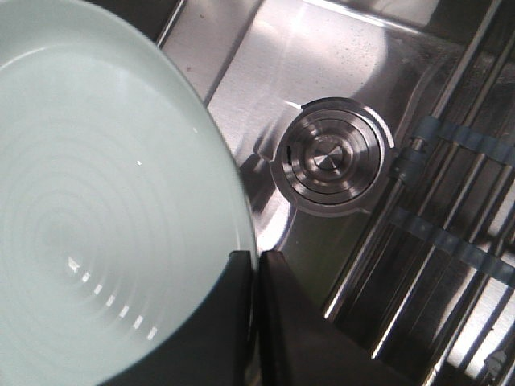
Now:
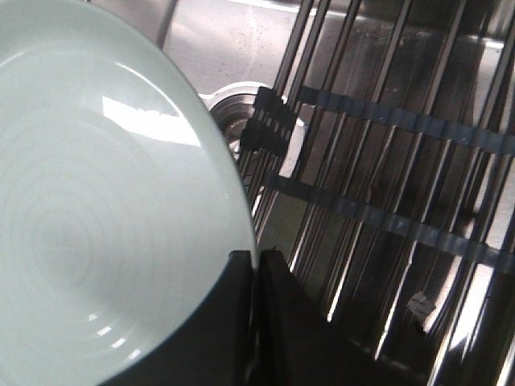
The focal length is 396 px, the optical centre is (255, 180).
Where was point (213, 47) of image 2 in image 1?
[313, 57]
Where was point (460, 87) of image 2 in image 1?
out of view
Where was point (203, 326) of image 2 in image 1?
on the gripper
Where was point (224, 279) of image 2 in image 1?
on the gripper
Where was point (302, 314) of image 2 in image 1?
on the gripper
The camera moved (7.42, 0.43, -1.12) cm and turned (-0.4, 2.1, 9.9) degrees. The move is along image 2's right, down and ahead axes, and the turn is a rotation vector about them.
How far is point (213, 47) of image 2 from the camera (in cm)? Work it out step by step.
Match in image 1: (313, 57)
Lens distortion: small
With the camera's turn undone = (313, 57) rotated by (0.4, -2.1, -9.9) degrees = (276, 48)
Disparity in x = 276 - 213 = 63 px
Pixels from centre = 276 - 255 = 21 px
Depth = (focal length * move right - pixels from centre * move ahead) / disparity = (396 * 7.42 - 21 * (-1.12)) / 63 = (2938.32 - (-23.52)) / 63 = 2961.84 / 63 = 47.0 cm
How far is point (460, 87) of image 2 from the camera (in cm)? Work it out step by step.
Match in image 1: out of view, so can't triangulate
Estimated depth ≈ 34.8 cm
